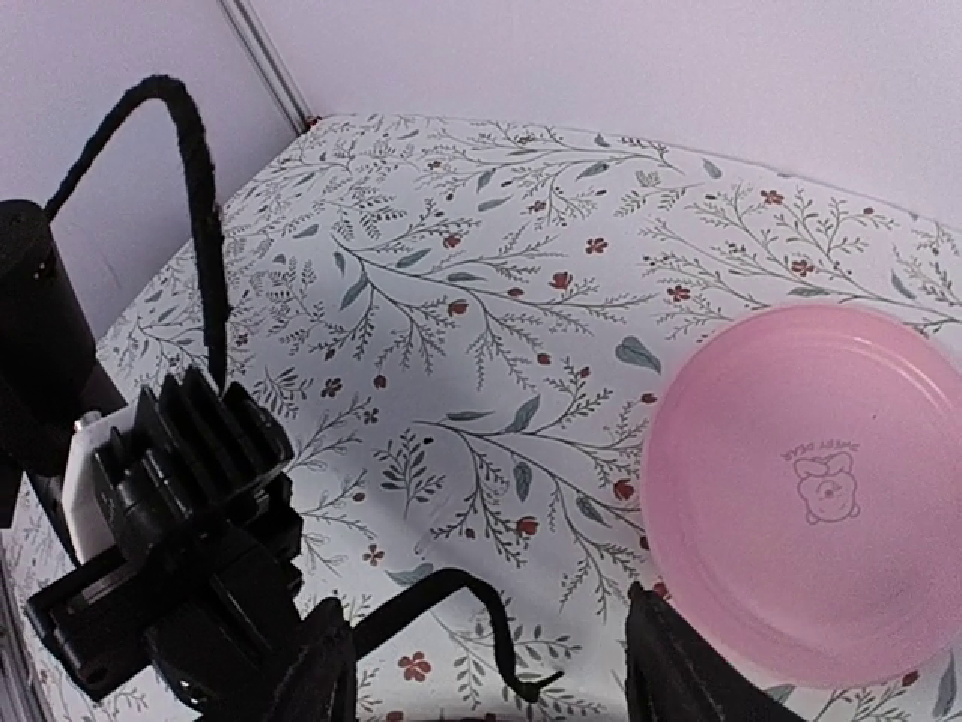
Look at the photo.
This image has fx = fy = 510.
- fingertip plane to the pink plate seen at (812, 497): 98 mm
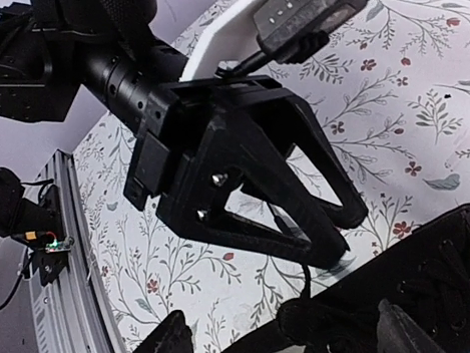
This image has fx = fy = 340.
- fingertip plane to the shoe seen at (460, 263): 56 mm
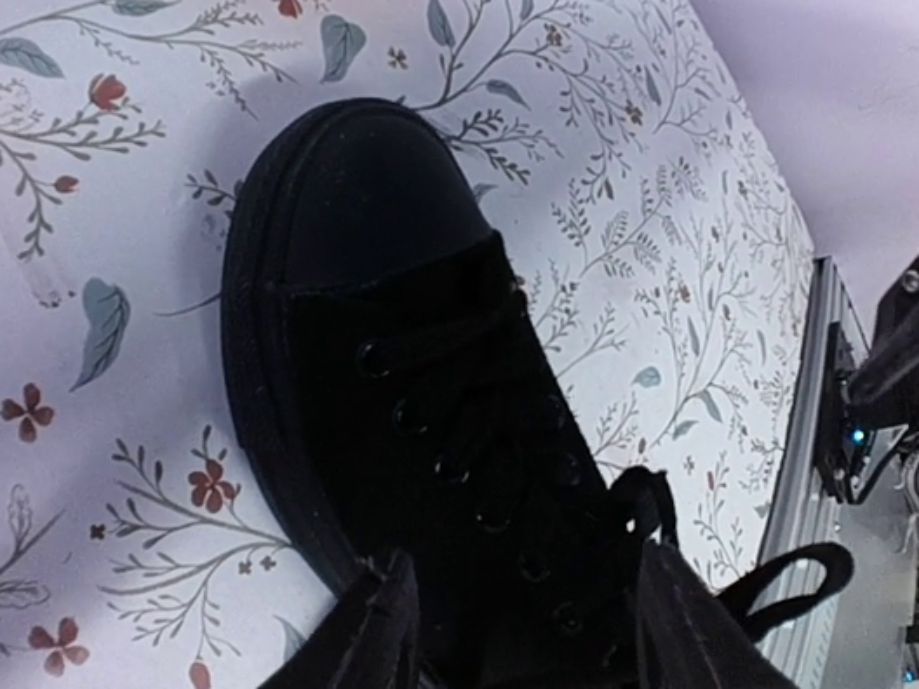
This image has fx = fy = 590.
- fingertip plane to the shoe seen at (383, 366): 48 mm
